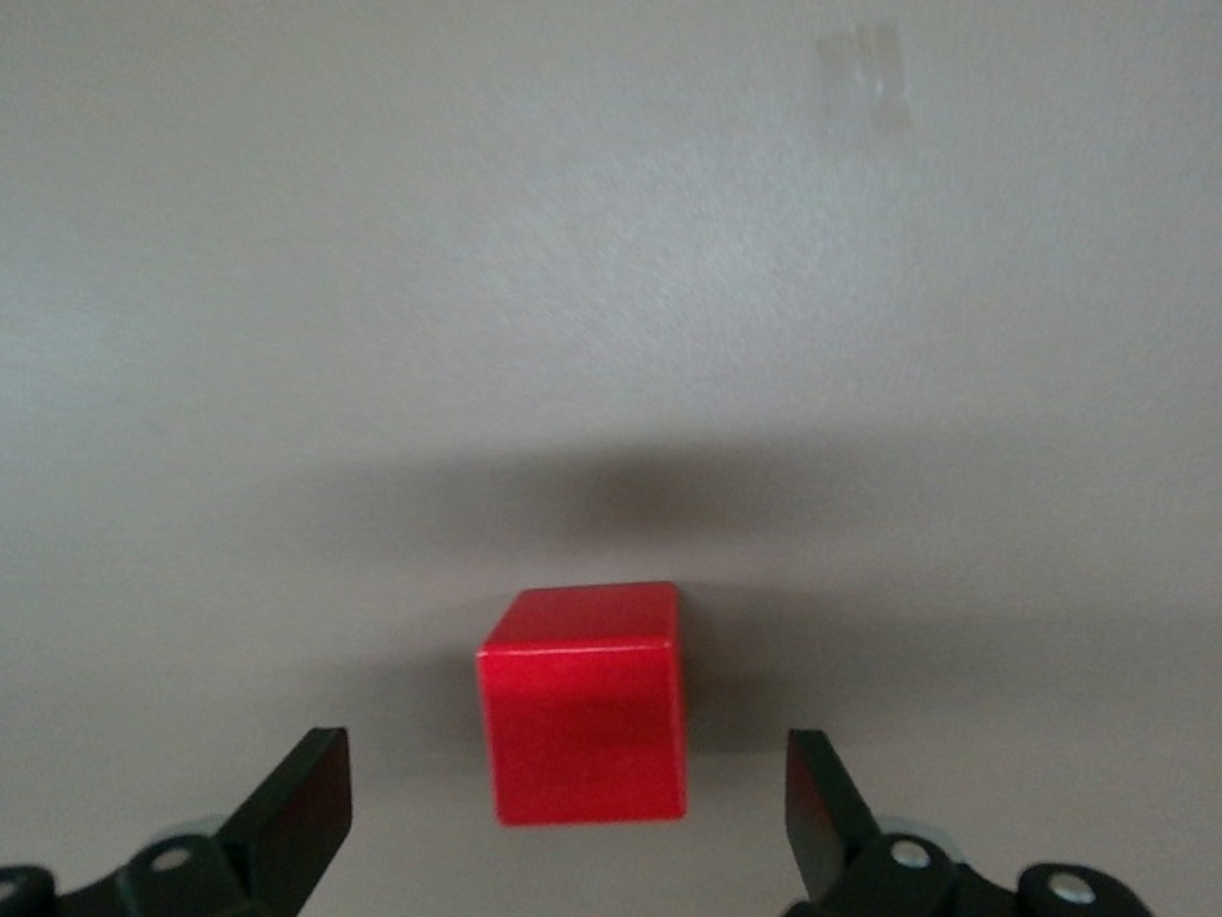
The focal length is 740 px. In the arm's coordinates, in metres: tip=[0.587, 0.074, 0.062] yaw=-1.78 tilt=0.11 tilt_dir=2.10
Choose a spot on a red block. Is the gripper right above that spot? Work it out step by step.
Red block: at (579, 663)
Where the gripper would land: (577, 719)
Error right in the picture ~ 0.000 m
Error up in the picture ~ 0.013 m
Picture right, in the arm's axes = (cos(yaw), sin(yaw)) = (cos(-1.78), sin(-1.78)) = (-0.208, -0.978)
Picture up, in the arm's axes = (-sin(yaw), cos(yaw)) = (0.978, -0.208)
Move = error right * picture right + error up * picture up = 0.000 * (-0.208, -0.978) + 0.013 * (0.978, -0.208) = (0.013, -0.003) m
Target = tip + move = (0.587, 0.074) + (0.013, -0.003) = (0.600, 0.071) m
Distance to move = sqrt(0.013**2 + (-0.003)**2) = 0.013 m
Lined up (within 0.02 m)? 0.013 < 0.02, so yes
